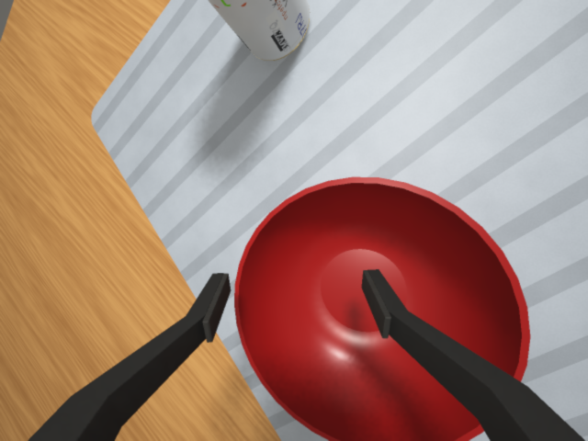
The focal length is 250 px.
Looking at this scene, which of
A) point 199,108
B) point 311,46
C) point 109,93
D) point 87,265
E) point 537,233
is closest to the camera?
point 537,233

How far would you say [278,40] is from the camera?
168 mm

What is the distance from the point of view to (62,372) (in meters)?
0.299

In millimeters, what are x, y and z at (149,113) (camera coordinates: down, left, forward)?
(-101, 136, 235)

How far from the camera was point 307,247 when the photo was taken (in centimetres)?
17.9

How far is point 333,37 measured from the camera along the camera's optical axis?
17.7 centimetres

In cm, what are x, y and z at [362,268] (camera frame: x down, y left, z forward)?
(3.4, -4.8, 17.4)

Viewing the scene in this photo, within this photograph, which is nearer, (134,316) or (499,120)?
(499,120)

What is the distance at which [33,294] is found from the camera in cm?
31.1

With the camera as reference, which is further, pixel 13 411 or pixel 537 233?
pixel 13 411

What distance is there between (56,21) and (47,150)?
0.139 meters

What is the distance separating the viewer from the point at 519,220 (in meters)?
0.147

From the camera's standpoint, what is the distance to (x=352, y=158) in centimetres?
17.7

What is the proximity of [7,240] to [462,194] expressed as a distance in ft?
1.660

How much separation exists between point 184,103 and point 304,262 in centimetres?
17.5

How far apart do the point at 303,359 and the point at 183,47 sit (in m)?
0.273

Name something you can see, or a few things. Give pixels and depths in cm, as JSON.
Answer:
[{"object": "bowl", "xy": [333, 324], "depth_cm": 18.2}]

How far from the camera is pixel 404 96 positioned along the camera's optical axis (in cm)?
16.4
